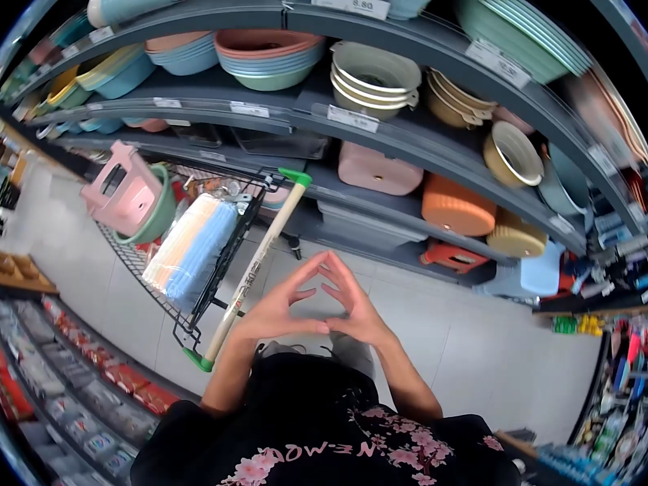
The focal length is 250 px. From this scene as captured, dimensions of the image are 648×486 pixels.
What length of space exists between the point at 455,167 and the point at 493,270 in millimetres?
939

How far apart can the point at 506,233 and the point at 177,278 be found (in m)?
1.04

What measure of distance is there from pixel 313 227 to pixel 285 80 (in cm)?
91.0

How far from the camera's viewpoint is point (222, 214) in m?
0.69

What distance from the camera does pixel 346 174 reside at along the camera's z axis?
31.40 inches

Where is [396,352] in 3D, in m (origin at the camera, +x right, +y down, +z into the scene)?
(0.116, 0.175, 0.362)

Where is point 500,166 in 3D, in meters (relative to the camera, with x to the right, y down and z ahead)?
(0.407, -0.181, 0.455)

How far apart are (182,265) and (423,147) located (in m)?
0.65

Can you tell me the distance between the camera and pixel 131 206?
74.8cm

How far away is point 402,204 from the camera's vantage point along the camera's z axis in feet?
2.83

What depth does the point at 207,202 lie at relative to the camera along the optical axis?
688 mm

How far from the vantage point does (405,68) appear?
1.356 ft

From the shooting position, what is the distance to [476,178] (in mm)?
493

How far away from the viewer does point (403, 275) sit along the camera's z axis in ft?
4.75

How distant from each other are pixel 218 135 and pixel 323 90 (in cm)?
48.2

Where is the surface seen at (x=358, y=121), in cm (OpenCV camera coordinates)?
(6.9, -24.7, 46.3)

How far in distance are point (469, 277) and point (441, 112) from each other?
3.672 feet

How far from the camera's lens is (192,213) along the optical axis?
65.4 cm
